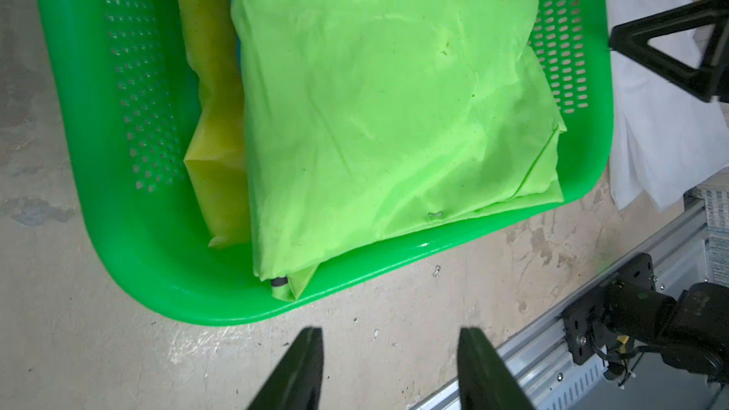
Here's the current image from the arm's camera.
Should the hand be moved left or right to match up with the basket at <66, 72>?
left
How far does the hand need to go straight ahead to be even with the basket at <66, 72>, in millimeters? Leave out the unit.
65
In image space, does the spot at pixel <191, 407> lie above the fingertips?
no
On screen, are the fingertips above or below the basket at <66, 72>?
below
